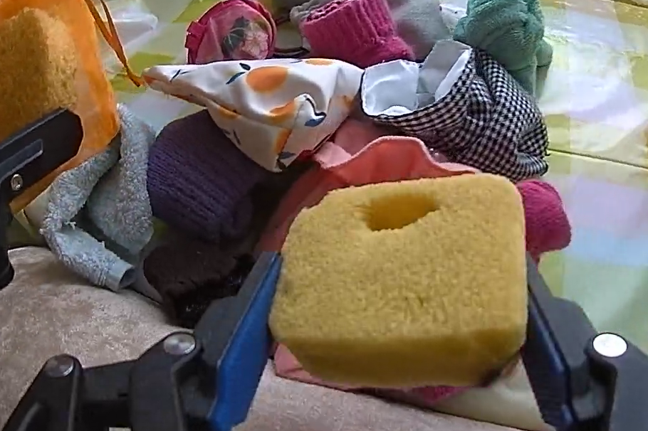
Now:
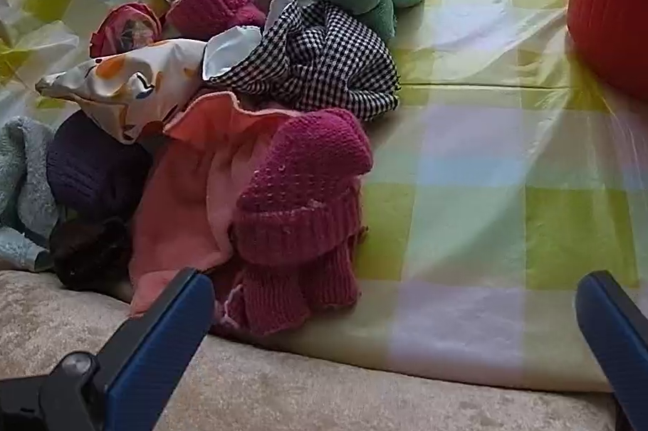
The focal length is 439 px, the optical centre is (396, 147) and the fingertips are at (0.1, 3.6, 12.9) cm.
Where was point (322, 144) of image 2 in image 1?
[541, 218]
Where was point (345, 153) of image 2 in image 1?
[558, 229]
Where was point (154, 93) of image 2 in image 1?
[322, 122]
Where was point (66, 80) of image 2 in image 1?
[196, 79]
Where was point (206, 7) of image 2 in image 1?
[356, 29]
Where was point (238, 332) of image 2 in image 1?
[400, 395]
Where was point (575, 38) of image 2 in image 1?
out of view
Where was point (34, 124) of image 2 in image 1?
[134, 119]
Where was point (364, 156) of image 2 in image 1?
[569, 232]
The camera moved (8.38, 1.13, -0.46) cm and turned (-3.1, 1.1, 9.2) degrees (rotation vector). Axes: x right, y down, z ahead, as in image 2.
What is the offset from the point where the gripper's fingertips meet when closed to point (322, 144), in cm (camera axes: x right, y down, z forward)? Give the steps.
In image 1: (541, 218)
Lens distortion: small
With the camera's turn undone = (541, 218) rotated by (3.1, -1.1, -9.2) degrees = (538, 170)
Shift in x = 538 − 322 = 216 px
Pixels from centre = 538 − 396 = 142 px
Depth = (focal length × move right − pixels from centre × move ahead) / shift = (439 × 8.38 − 142 × (-0.46)) / 216 = (3678.82 − (-65.32)) / 216 = 3744.14 / 216 = 17.3 cm
Right of the camera = (x − centre x) × depth / focal length = (322 − 396) × 17.3 / 439 = -2.9 cm
Down from the camera = (y − centre y) × depth / focal length = (144 − 147) × 17.3 / 439 = -0.1 cm
Offset = (right, down, depth) − fingertips = (-2.9, -0.1, 17.3) − (0.1, 3.6, 12.9) = (-3.0, -3.7, 4.4) cm
Between the fingers? no
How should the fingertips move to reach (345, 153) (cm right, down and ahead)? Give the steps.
In image 1: (558, 229)
Lens distortion: small
With the camera's turn undone = (558, 229) rotated by (3.1, -1.1, -9.2) degrees = (556, 178)
Shift in x = 556 − 345 = 211 px
Pixels from centre = 556 − 396 = 160 px
Depth = (focal length × move right − pixels from centre × move ahead) / shift = (439 × 8.38 − 160 × (-0.46)) / 211 = (3678.82 − (-73.6)) / 211 = 3752.42 / 211 = 17.8 cm
Right of the camera = (x − centre x) × depth / focal length = (345 − 396) × 17.8 / 439 = -2.1 cm
Down from the camera = (y − centre y) × depth / focal length = (153 − 147) × 17.8 / 439 = 0.2 cm
Offset = (right, down, depth) − fingertips = (-2.1, 0.2, 17.8) − (0.1, 3.6, 12.9) = (-2.2, -3.4, 4.9) cm
Between the fingers? no
